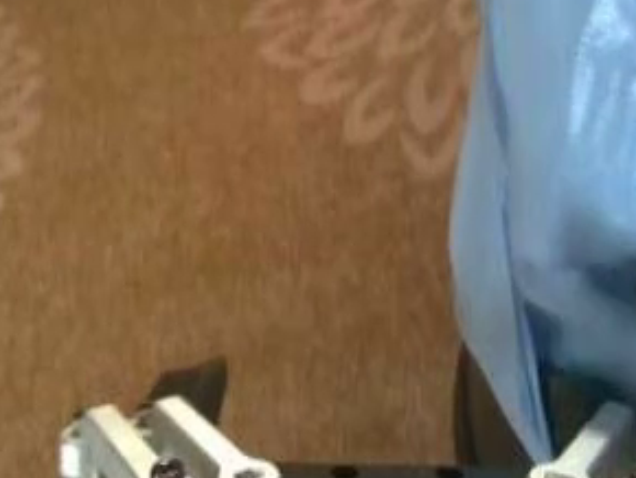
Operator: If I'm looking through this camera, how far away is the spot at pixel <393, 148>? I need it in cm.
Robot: 49.8cm
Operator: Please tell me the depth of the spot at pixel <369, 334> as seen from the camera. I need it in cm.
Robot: 42.7cm
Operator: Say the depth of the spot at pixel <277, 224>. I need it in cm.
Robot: 47.6cm
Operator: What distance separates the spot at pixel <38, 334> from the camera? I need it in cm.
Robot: 45.3cm
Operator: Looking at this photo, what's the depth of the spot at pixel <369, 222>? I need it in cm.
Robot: 46.9cm
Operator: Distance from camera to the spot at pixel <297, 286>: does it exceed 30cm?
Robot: yes
